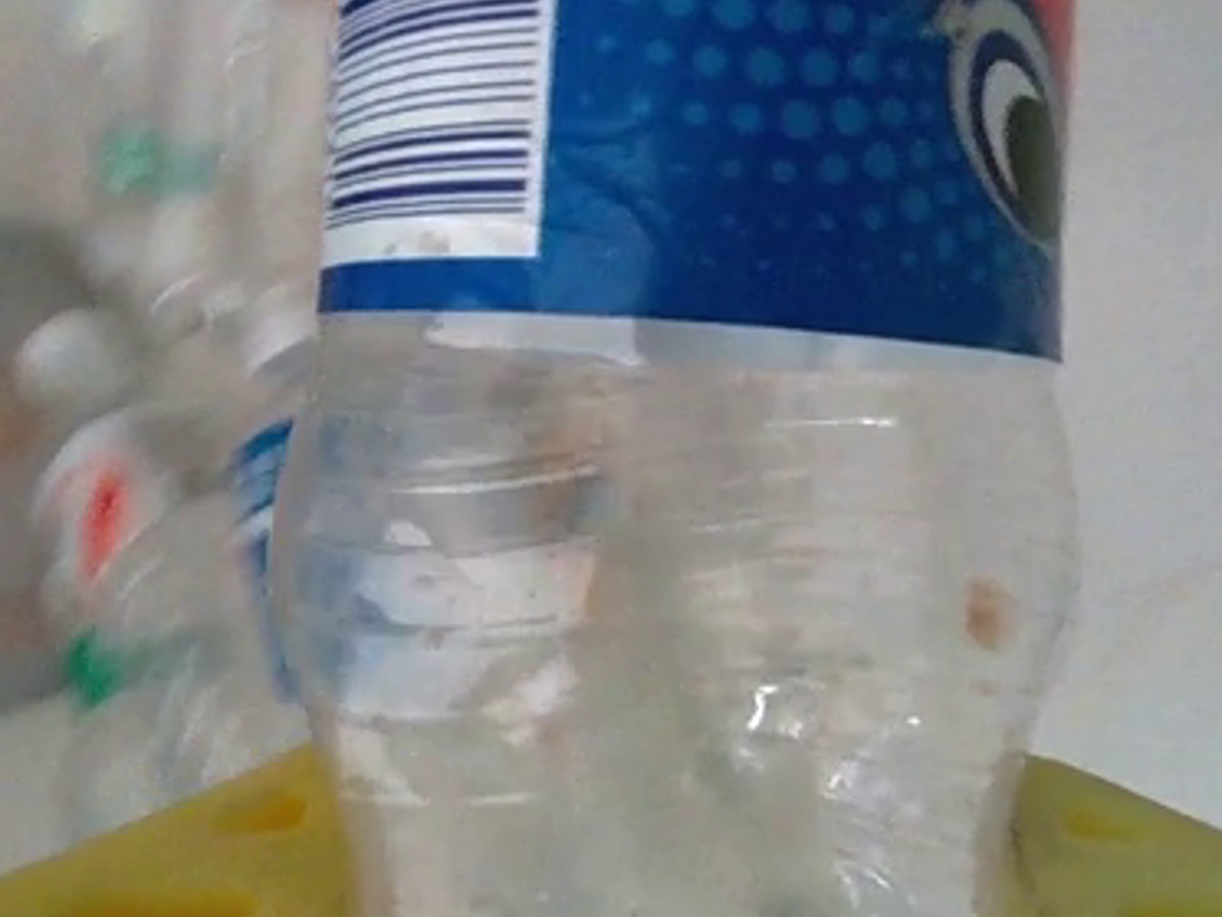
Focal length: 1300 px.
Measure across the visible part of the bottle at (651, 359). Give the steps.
Physical size ≈ 4.6 cm
Edge pixels: (319, 355), (1051, 365)
Size in pixels = √((1051 − 319)² + (365 − 355)²) = 732 px
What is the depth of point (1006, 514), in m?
0.08
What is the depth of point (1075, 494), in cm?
25.3
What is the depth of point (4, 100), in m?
0.60
